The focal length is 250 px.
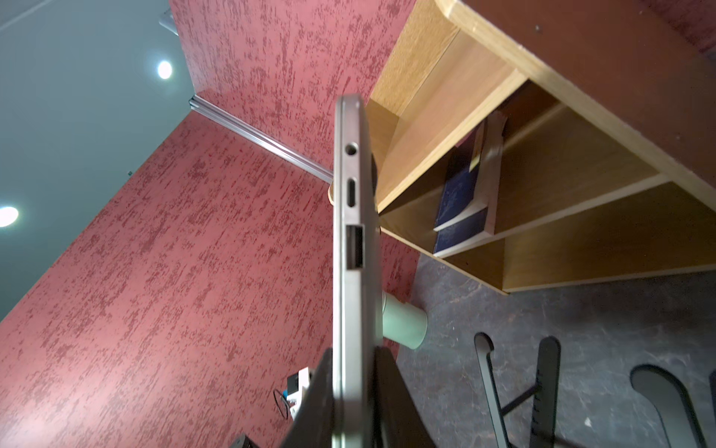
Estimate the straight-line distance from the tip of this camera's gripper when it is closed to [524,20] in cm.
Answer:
23.8

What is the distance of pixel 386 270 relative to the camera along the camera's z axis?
0.936 metres

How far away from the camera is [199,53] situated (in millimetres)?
717

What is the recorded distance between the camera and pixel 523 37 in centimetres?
17.2

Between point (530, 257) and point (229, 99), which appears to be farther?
point (229, 99)

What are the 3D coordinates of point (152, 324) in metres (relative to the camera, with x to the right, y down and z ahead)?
(-0.532, 0.260, 0.662)

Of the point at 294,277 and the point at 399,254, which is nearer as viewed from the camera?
the point at 294,277

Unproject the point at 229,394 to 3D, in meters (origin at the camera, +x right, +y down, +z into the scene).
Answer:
(-0.329, 0.432, 0.665)

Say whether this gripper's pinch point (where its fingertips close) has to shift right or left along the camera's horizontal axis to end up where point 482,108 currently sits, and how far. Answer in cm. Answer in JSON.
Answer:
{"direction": "right", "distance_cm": 10.7}

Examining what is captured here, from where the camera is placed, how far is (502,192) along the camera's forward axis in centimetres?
37.4

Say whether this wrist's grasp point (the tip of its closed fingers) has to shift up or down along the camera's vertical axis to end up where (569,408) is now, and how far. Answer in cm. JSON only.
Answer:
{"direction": "down", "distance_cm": 18.7}

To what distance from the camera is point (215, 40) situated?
2.172 feet

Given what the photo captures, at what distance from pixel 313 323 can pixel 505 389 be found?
53.0 centimetres

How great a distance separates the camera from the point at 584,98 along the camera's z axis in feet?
0.580

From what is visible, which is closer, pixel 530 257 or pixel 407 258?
pixel 530 257

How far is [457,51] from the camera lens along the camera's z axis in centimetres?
35.1

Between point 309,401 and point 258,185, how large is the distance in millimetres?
895

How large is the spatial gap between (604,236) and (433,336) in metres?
0.420

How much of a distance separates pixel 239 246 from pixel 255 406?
41.7cm

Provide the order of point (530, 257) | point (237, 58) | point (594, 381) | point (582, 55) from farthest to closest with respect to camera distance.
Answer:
1. point (237, 58)
2. point (530, 257)
3. point (594, 381)
4. point (582, 55)

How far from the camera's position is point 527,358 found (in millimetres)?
415

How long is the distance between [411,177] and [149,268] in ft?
2.537

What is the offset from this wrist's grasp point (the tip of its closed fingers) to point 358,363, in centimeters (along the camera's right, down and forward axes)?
(0.1, -1.6, -3.0)

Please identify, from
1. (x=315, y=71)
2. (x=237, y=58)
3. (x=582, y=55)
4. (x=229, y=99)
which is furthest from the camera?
(x=229, y=99)

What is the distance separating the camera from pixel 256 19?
577 millimetres

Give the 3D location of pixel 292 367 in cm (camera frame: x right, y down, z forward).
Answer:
(-17.8, 40.3, 73.3)

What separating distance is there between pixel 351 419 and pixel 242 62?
32.59 inches
